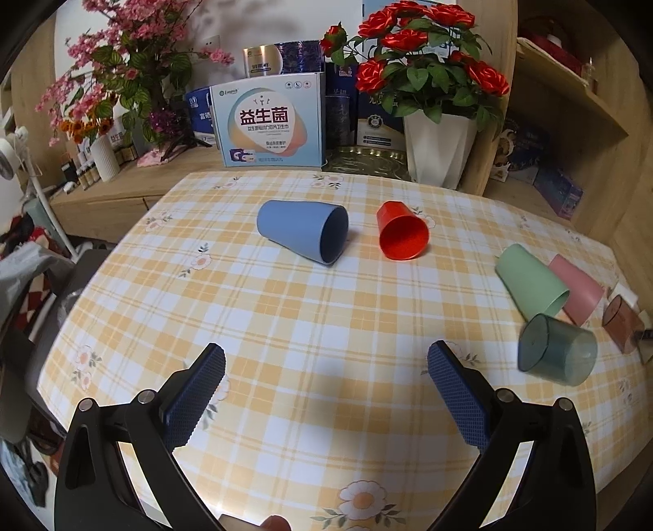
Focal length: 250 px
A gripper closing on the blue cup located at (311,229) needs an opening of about 2.5 inches.
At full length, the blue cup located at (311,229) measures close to 4.7 inches.
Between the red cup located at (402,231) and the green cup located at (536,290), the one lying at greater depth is the red cup.
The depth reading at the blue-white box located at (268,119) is 19.8 inches.
